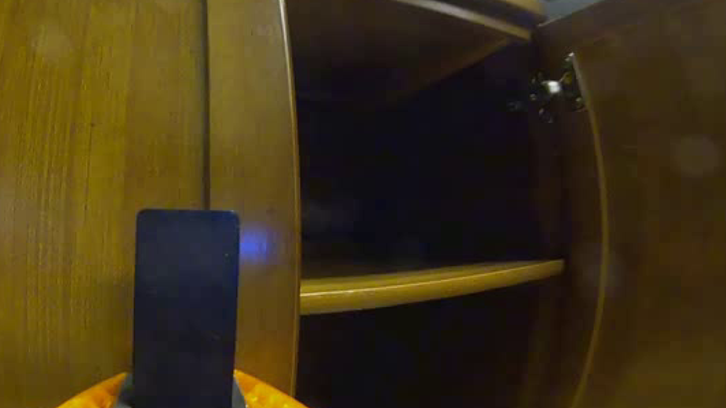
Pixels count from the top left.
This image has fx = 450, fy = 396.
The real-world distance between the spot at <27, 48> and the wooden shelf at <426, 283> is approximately 26.6cm.
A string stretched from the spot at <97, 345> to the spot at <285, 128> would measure 13.3cm.
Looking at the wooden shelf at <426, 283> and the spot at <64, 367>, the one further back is the wooden shelf at <426, 283>.
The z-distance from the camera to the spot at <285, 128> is 18.1cm.
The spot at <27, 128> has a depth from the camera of 14.5cm.
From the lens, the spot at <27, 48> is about 14.6cm away.
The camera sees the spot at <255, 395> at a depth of 12.4cm.
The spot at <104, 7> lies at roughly 16.1cm from the camera.
